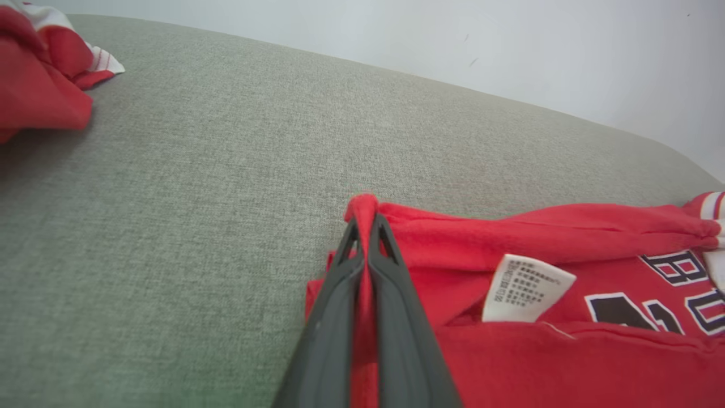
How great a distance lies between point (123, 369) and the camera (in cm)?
8.7

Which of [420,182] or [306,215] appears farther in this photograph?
[420,182]

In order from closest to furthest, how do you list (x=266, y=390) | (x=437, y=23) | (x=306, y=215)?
(x=266, y=390), (x=306, y=215), (x=437, y=23)

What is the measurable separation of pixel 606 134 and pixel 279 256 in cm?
45.6

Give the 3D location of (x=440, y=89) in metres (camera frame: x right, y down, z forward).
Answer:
(0.091, -0.120, 0.309)

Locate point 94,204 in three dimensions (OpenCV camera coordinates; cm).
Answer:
(-11.6, 0.3, 11.7)

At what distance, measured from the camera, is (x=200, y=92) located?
0.188m

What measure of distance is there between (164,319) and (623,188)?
34.4 cm

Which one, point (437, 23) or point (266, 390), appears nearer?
point (266, 390)

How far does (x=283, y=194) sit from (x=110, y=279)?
0.253 ft

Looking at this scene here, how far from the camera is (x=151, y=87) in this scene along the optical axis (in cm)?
18.1

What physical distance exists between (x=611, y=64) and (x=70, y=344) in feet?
2.681

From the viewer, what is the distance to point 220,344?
98 millimetres

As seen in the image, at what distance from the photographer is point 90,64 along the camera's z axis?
0.559ft

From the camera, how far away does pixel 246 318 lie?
0.105m

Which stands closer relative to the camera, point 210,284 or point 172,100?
point 210,284

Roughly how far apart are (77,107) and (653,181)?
0.476m

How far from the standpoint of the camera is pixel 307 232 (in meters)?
0.133

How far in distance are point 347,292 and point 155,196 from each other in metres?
0.110

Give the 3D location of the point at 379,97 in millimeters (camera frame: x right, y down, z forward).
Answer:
(18, -89, 246)

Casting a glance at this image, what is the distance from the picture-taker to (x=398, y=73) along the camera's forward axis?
319 mm

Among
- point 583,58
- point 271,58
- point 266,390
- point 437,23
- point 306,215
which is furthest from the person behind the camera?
point 583,58

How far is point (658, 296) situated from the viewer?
0.504 feet
